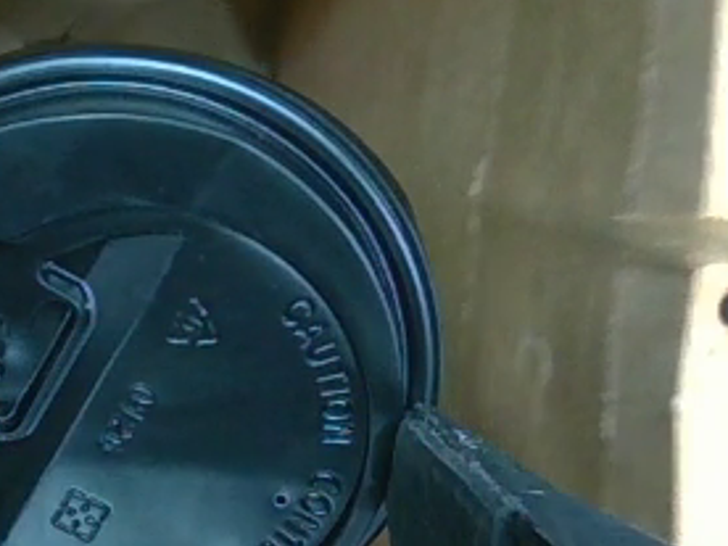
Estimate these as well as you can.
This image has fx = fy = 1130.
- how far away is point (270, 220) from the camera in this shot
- Its depth is about 14.0 centimeters.
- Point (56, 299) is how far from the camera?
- Point (56, 299) sits about 13.5 centimeters away.
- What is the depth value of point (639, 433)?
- Looks like 14.4 centimeters.
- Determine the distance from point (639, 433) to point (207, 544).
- Around 5.5 centimeters.
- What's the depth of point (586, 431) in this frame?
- Its depth is about 14.8 centimeters.
